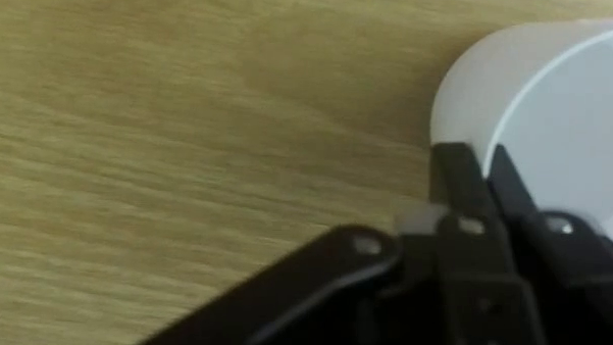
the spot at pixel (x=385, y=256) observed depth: 0.12 meters.
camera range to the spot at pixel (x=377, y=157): 0.24 meters.
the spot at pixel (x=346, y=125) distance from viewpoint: 0.24 meters.
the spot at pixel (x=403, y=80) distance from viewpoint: 0.24 meters.
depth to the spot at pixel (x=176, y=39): 0.23 meters.
